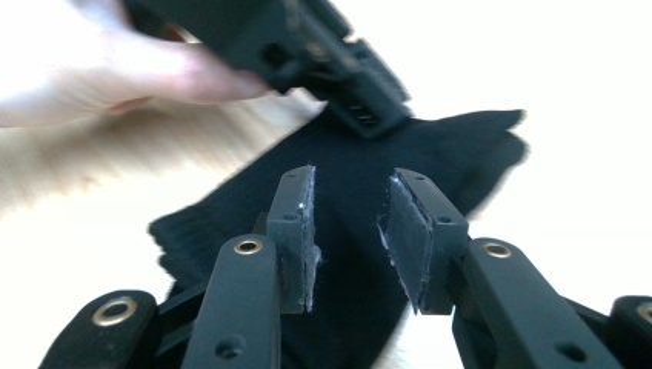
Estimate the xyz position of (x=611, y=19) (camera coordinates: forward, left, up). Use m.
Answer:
(0.219, -0.188, 0.109)

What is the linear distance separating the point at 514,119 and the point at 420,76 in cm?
5.6

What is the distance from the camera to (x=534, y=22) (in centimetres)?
21.9

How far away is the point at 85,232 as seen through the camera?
146 millimetres

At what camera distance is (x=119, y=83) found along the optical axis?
0.406 feet

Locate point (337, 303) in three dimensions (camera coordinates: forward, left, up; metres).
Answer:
(0.119, -0.004, -0.042)

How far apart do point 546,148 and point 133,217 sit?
201 mm

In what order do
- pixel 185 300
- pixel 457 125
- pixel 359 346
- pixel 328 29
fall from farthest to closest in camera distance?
1. pixel 457 125
2. pixel 328 29
3. pixel 359 346
4. pixel 185 300

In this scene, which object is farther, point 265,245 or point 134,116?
point 134,116

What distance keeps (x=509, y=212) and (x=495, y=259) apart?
100 mm

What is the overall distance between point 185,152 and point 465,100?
15.2 cm

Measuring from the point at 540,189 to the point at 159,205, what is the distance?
0.18m

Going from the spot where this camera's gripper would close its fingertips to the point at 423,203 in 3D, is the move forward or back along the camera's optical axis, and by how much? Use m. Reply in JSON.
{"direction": "back", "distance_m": 0.040}

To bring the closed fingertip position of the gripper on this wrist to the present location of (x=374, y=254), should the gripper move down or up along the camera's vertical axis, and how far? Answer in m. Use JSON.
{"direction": "down", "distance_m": 0.018}

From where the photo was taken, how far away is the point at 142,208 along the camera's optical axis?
153mm

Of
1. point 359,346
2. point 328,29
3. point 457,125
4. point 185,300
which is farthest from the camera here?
point 457,125

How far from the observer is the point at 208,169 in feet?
0.54

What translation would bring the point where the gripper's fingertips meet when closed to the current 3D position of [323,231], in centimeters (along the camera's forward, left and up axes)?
(0.9, 0.9, -1.1)

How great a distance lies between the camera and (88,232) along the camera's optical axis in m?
0.15

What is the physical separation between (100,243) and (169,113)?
0.08 meters

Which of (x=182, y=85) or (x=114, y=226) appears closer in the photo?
(x=182, y=85)

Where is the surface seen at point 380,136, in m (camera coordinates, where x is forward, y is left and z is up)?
(0.154, -0.025, 0.022)

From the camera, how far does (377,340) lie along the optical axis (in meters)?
0.12

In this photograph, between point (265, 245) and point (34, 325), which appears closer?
point (265, 245)

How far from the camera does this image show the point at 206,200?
152 mm

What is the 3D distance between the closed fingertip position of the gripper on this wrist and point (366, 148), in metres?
0.04

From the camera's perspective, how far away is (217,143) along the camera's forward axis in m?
0.17
